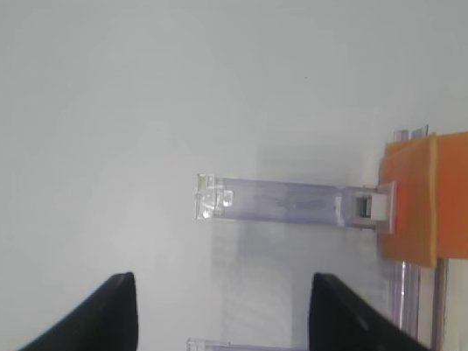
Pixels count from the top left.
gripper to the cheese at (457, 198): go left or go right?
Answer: right
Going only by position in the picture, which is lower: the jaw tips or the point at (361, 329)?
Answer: the point at (361, 329)
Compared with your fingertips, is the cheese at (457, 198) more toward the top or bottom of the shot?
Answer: top
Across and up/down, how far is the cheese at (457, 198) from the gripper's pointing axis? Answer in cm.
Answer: 16.5 right; 4.4 down
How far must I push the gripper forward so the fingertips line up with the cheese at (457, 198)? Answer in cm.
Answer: 17.4
